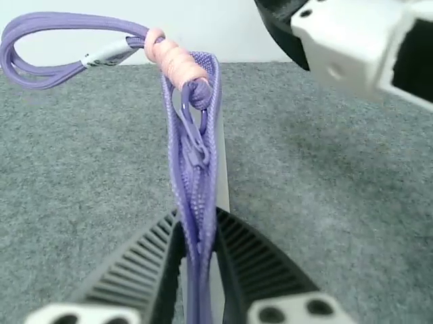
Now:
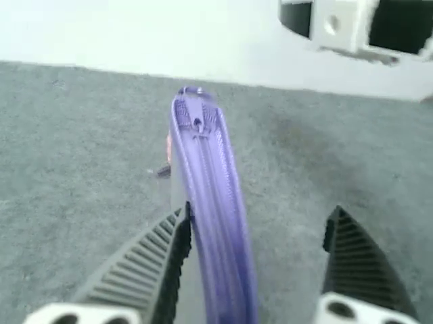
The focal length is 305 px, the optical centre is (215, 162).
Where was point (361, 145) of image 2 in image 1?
[391, 117]
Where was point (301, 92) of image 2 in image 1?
hidden
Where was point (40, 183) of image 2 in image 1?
[48, 199]
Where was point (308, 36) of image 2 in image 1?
moved
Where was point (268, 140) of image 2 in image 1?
[286, 123]
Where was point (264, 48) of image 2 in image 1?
hidden
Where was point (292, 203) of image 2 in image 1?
[317, 193]
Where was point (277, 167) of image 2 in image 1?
[298, 153]
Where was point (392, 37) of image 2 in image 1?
moved
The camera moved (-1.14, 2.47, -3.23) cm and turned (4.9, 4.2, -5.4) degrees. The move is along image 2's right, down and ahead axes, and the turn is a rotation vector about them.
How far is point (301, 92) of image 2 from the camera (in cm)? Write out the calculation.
In image 1: hidden, so can't triangulate
Depth ~ 58.8 cm
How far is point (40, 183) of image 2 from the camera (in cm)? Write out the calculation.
In image 1: (48, 199)
Lens distortion: small
Corrected for the turn = (48, 199) rotated by (-4.9, -4.2, 5.4) degrees = (11, 210)
Disparity in x = 11 - 40 = -29 px
Pixels from centre = 11 - 215 = -204 px
Depth = (focal length * move right - pixels from centre * move ahead) / disparity = (305 * (-1.14) - (-204) * (-3.23)) / (-29) = (-347.7 - 658.92) / (-29) = -1006.62 / (-29) = 34.7 cm
